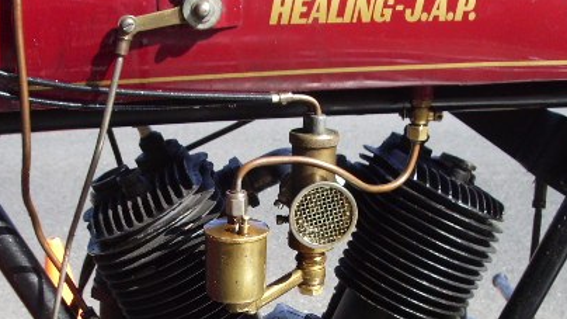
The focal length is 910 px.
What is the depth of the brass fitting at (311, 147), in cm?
71.7
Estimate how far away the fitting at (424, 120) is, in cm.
71.5
